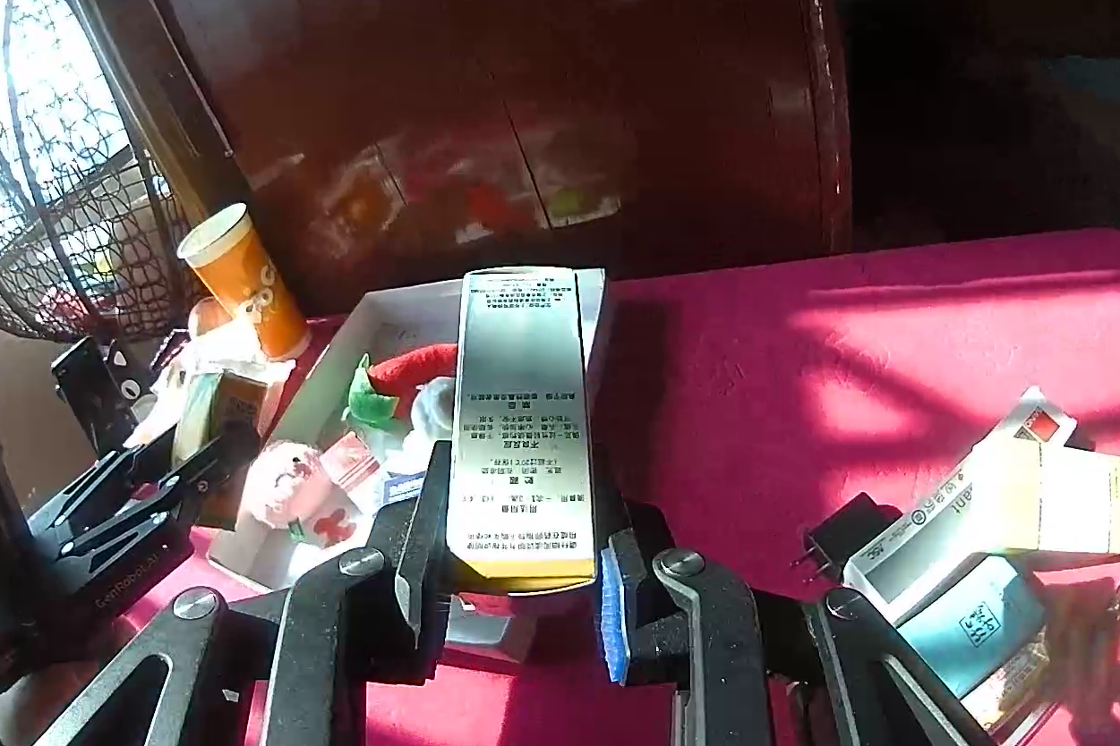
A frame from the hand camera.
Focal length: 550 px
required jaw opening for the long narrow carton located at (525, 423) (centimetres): 2.5
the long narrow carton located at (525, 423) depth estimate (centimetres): 9.9
